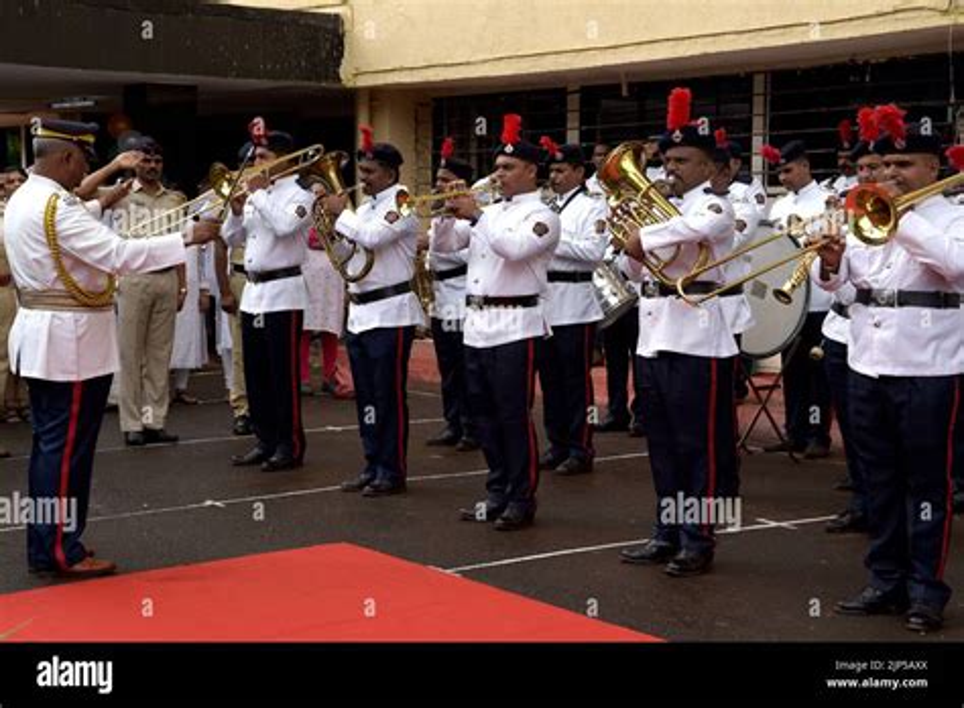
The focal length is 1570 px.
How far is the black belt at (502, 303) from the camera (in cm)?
813.3
